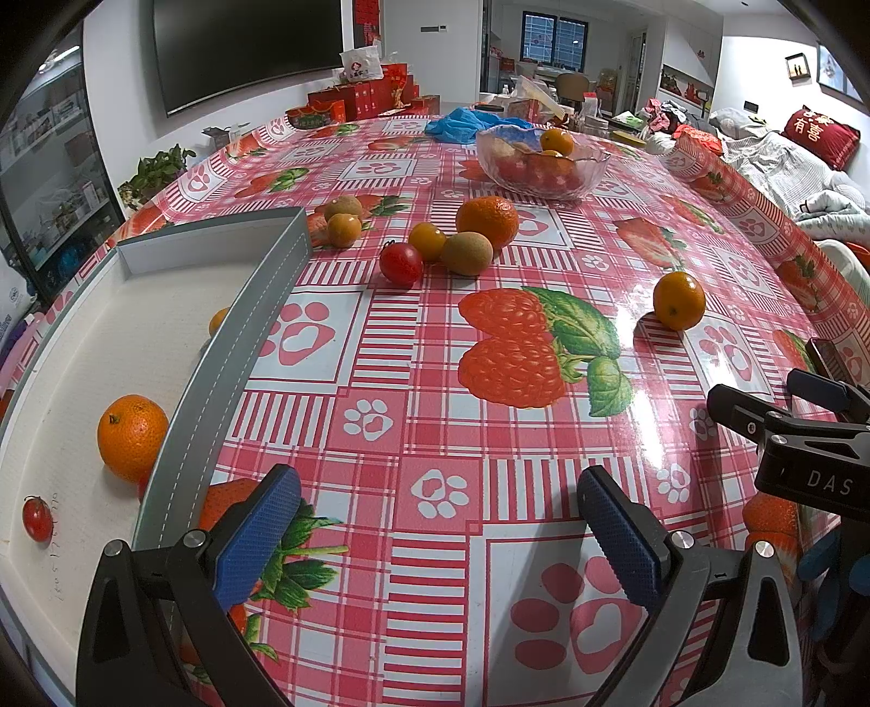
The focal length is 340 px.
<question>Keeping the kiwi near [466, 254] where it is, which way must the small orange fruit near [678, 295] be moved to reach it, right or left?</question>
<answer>left</answer>
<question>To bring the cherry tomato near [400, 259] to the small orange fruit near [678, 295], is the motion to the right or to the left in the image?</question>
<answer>right</answer>
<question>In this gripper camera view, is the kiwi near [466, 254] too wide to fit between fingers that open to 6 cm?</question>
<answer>no</answer>
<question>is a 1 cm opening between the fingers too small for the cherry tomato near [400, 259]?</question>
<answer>yes</answer>
